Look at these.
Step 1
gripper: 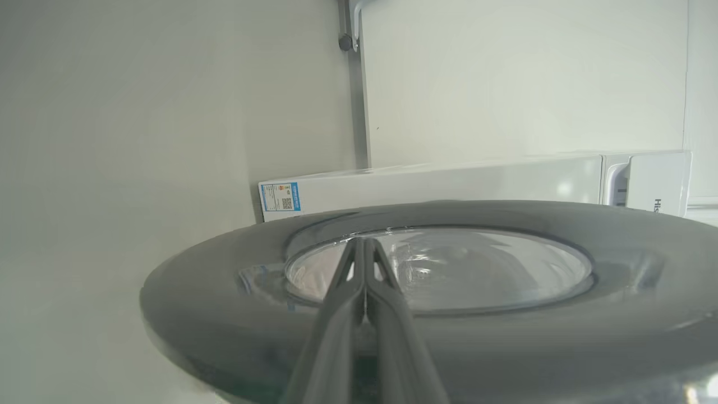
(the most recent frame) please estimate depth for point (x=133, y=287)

44.1 cm.

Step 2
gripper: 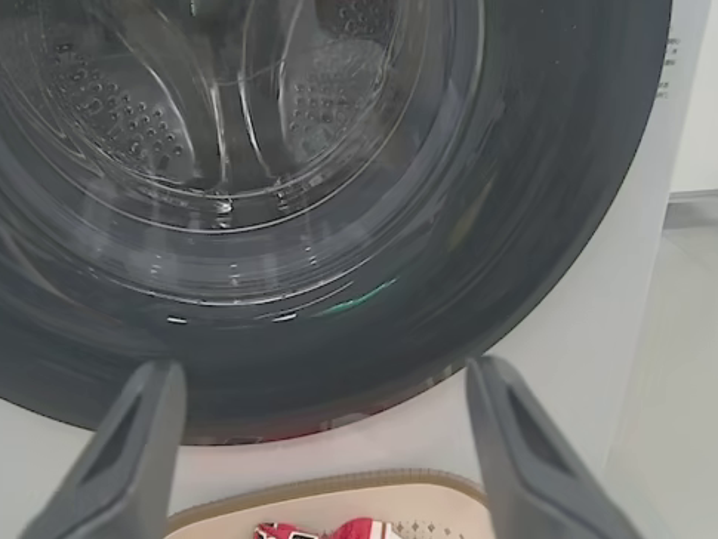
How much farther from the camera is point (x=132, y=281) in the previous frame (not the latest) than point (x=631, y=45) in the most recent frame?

6.0 cm.

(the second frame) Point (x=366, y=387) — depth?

45.5 cm.

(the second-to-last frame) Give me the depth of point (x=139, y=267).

45.0 cm.

